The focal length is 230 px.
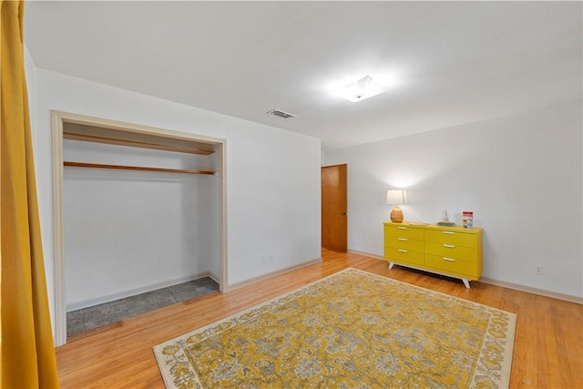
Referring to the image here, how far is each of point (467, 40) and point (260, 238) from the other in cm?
313

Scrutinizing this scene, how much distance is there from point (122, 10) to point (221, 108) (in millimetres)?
1569

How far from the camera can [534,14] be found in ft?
4.60

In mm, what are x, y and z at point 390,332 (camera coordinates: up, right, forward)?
(-1300, 934, 2172)

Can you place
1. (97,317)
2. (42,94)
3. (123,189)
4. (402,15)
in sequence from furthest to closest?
(123,189) > (97,317) > (42,94) > (402,15)

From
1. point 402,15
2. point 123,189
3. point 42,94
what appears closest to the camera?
point 402,15

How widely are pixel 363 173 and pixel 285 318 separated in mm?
3473

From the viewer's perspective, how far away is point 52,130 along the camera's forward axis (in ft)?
6.64

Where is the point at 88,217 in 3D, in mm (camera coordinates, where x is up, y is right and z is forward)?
(-282, -2506, 2842)

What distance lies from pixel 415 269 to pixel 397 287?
996 millimetres

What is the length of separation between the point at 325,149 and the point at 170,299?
4.35 metres

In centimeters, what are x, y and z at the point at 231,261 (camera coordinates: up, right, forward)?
(-94, -83, 321)

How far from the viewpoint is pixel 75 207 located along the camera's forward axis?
2.76m

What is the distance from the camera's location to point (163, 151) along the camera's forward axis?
344cm

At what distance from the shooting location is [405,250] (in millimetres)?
3828

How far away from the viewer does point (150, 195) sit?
3309mm

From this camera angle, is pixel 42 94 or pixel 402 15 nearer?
pixel 402 15

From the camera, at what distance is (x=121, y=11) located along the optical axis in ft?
4.47

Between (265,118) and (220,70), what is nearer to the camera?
(220,70)

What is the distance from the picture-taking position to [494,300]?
283cm

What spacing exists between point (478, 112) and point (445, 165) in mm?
944

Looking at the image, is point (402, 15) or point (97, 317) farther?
point (97, 317)

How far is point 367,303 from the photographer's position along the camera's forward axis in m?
2.72
